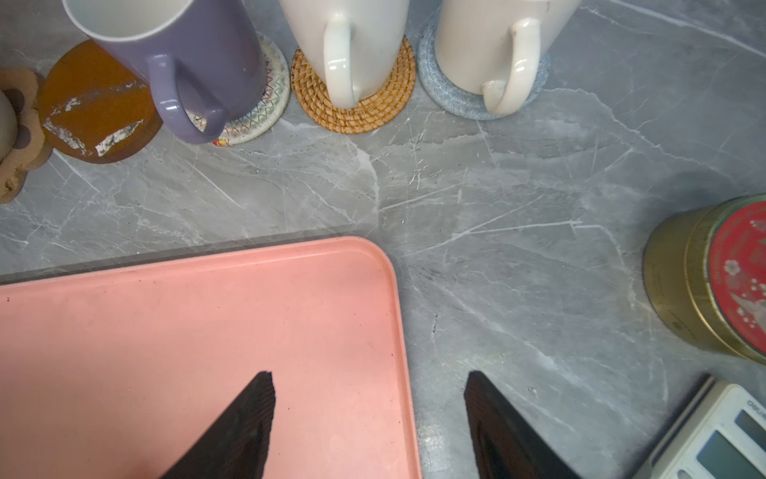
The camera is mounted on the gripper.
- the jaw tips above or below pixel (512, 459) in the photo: above
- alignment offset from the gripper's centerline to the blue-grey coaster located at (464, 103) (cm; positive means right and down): [+7.6, -7.6]
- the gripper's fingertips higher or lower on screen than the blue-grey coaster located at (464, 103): lower
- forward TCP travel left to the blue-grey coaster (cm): 17.7
